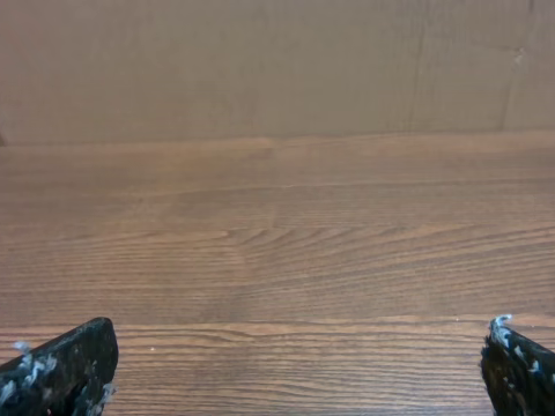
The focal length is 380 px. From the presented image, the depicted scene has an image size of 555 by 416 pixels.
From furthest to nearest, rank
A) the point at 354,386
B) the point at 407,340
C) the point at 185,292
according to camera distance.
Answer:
the point at 185,292
the point at 407,340
the point at 354,386

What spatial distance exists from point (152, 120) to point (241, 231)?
0.319 metres

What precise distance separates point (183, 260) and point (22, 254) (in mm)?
173

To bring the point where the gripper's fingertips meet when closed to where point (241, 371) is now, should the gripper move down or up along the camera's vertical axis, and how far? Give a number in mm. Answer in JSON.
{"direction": "down", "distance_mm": 81}

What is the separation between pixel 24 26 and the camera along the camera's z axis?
561 mm

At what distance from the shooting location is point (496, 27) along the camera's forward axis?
50.6 cm

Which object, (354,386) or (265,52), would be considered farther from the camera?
(265,52)

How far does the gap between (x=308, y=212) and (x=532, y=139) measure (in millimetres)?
388

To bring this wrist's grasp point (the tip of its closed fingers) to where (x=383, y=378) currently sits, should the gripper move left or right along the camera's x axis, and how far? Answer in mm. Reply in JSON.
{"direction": "right", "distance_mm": 65}

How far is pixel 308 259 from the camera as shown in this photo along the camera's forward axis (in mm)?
358

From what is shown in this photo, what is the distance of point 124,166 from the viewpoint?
0.561 metres

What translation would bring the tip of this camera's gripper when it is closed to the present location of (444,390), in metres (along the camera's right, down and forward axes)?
(0.103, 0.085, 0.142)

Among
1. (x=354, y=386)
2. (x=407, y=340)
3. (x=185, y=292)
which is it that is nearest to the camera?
(x=354, y=386)

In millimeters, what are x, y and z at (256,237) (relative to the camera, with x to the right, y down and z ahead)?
(-21, 31, 393)

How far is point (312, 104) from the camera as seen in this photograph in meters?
0.586

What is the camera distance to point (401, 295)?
30.9 cm

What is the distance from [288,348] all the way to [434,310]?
4.74 inches

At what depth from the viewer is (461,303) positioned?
0.295 meters

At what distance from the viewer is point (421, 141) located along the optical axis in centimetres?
56.2

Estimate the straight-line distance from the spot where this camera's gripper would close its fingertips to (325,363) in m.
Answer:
0.187

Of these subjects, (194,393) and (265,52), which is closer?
(194,393)

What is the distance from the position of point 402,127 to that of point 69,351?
1.940 ft

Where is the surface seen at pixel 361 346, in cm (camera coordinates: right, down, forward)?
(6.2, 10.2, 27.2)

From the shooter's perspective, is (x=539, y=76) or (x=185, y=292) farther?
(x=539, y=76)

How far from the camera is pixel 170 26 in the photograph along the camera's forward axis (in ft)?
1.780

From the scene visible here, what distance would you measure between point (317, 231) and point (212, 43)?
1.103 ft

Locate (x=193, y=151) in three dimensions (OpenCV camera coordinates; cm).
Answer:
(-12.7, -8.6, 58.8)
